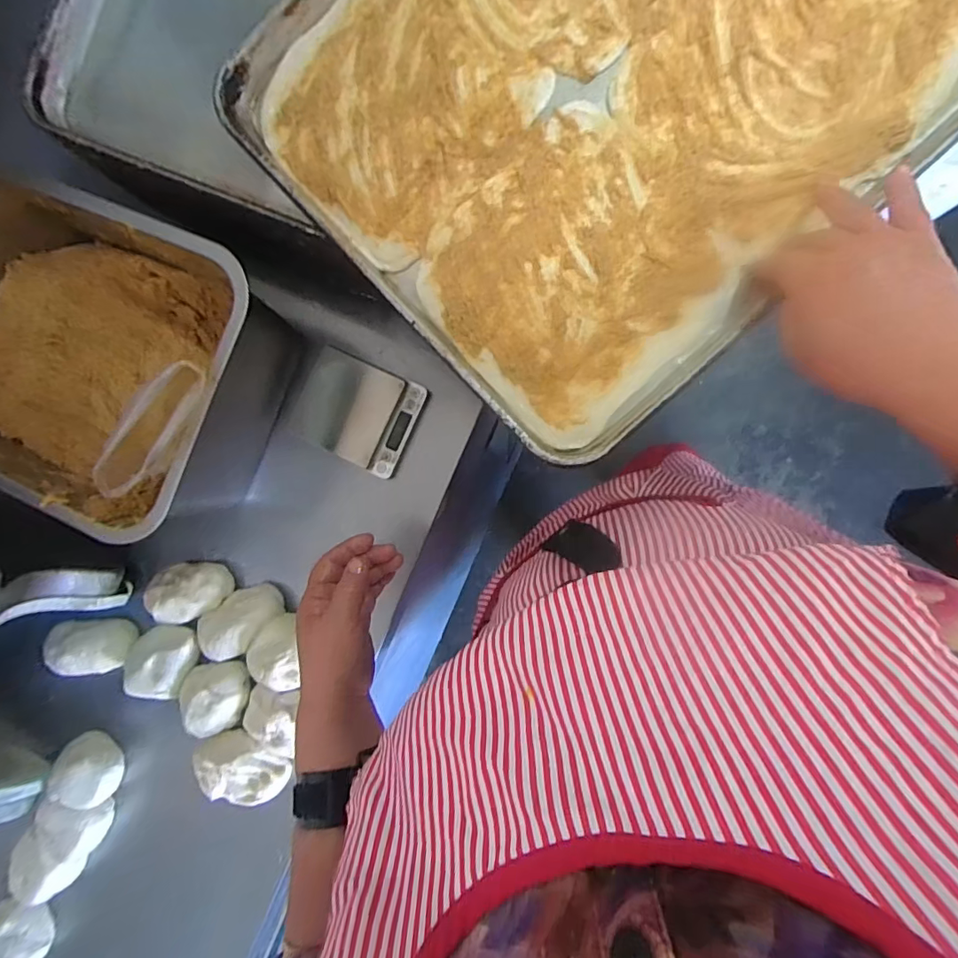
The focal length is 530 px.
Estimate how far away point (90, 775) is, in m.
0.540
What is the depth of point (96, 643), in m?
0.557
